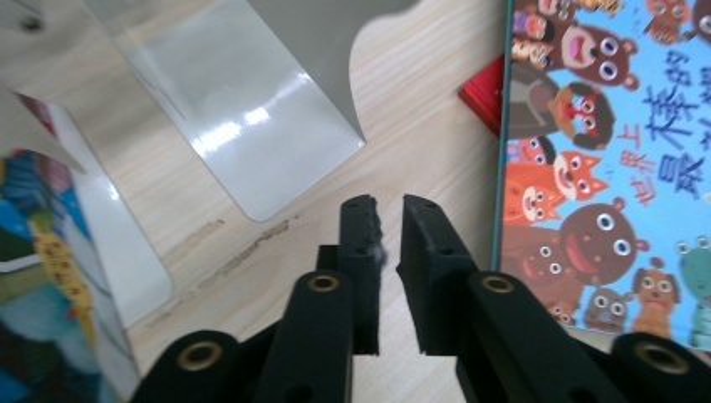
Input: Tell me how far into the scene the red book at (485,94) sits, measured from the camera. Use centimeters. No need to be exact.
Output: 24cm
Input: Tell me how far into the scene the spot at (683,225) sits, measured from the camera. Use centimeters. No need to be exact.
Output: 21cm
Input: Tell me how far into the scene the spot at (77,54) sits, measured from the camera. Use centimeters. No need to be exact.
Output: 22cm
